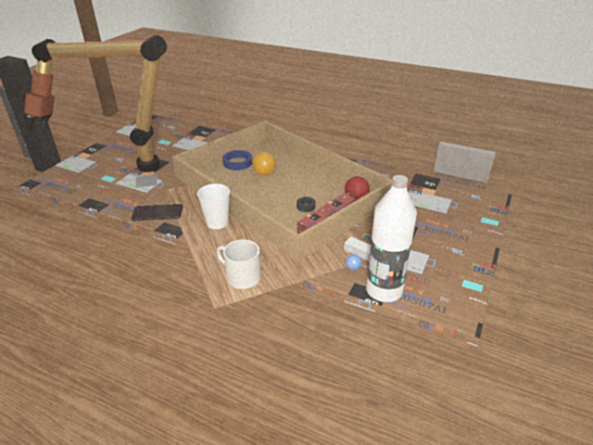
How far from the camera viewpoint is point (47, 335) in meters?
2.235

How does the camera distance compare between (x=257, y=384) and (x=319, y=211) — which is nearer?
(x=319, y=211)

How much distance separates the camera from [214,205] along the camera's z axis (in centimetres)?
128.9

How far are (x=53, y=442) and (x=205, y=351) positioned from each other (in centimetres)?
66.8

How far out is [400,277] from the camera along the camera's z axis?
1.080 m

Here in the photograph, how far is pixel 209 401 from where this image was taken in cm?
194.6

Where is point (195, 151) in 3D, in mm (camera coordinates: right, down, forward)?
(-340, -238, 1586)

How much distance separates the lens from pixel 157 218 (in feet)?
4.542

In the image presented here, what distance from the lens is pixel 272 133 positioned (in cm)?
174.2

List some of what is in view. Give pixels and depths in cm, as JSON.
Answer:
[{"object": "block", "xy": [358, 247], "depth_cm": 123.7}, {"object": "phone", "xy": [157, 212], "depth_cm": 140.4}, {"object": "bottle", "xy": [391, 242], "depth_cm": 101.2}]

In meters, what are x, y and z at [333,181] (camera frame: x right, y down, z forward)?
(0.120, -0.135, 1.552)

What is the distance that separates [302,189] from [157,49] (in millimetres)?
592

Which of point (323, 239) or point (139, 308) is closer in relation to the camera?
point (323, 239)

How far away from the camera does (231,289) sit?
1.153m

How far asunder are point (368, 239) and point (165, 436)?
117.2cm

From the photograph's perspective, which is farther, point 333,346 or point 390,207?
point 333,346

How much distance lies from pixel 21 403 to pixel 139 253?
0.982m

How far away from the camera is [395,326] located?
226.2cm
